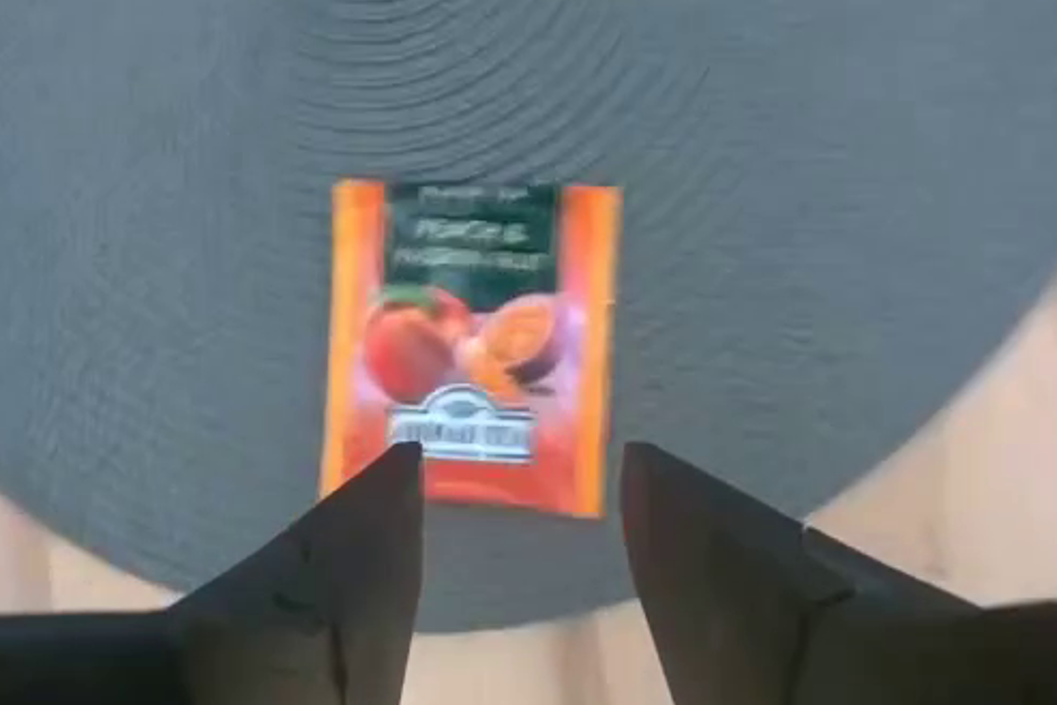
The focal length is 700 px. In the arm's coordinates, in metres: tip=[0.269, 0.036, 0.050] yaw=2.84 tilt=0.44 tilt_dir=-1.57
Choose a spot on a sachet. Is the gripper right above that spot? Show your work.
Sachet: at (470, 346)
Where the gripper would land: (541, 446)
Gap right in the picture ≈ -0.017 m
Gap up in the picture ≈ 0.023 m
Picture right, in the arm's axes = (cos(yaw), sin(yaw)) = (cos(2.84), sin(2.84)) = (-0.955, 0.297)
Picture up, in the arm's axes = (-sin(yaw), cos(yaw)) = (-0.297, -0.955)
Move = gap right × picture right + gap up × picture up = -0.017 × (-0.955, 0.297) + 0.023 × (-0.297, -0.955) = (0.009, -0.027) m
Goal = tip + move = (0.269, 0.036) + (0.009, -0.027) = (0.278, 0.009) m
Length of the move = √(0.009² + (-0.027)²) = 0.028 m
Lined up (within 0.02 m)? 0.028 ≥ 0.02, so no
